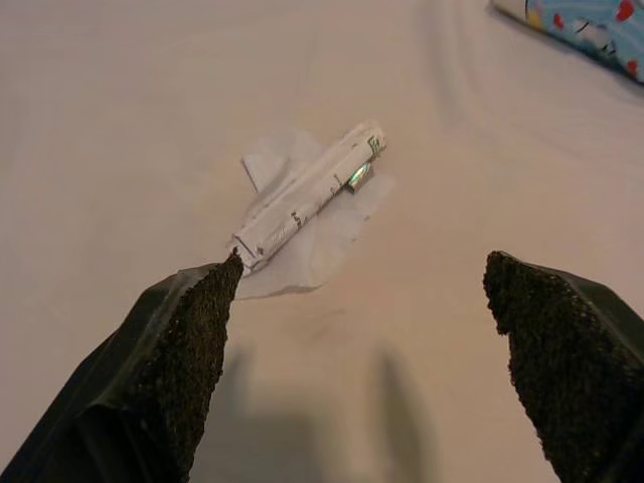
Comparing the point at (565, 406) with the point at (411, 349), the nearer to the camera is the point at (565, 406).
Comparing the point at (336, 281) with the point at (390, 381), the nearer to the camera is the point at (390, 381).
Comparing the point at (342, 449) with the point at (410, 289), the nearer to the camera is the point at (342, 449).
The depth of the point at (251, 243) is 8.9 inches.
Measured point to point, the point at (342, 449) and the point at (251, 243) are 4.5 inches apart.
A string stretched from the point at (411, 349) to the point at (390, 381) would measure 0.7 inches.
